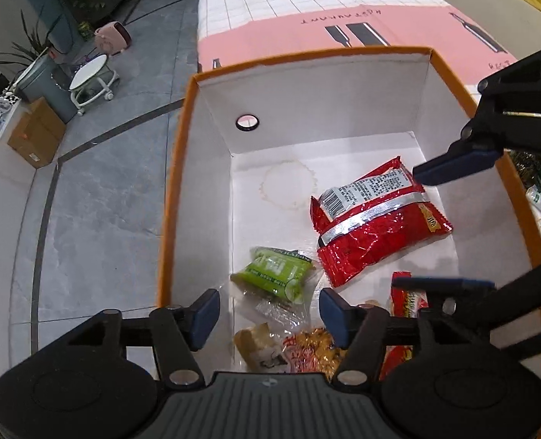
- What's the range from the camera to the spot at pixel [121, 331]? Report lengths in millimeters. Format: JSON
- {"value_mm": 79}
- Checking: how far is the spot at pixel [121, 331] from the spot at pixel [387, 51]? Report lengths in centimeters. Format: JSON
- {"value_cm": 25}
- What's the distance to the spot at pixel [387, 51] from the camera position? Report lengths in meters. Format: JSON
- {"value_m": 0.19}
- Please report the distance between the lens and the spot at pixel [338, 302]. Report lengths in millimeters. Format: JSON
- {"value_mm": 117}
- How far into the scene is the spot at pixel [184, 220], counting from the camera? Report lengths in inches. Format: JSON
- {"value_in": 7}
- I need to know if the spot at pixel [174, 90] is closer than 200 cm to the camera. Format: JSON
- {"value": true}
